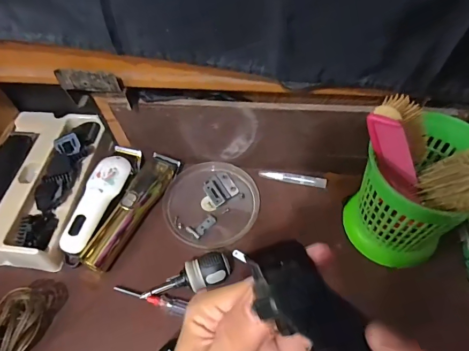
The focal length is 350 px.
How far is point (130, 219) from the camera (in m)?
0.466
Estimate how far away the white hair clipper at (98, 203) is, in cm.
49.1
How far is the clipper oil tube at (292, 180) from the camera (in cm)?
50.8
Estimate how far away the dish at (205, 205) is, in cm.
49.4
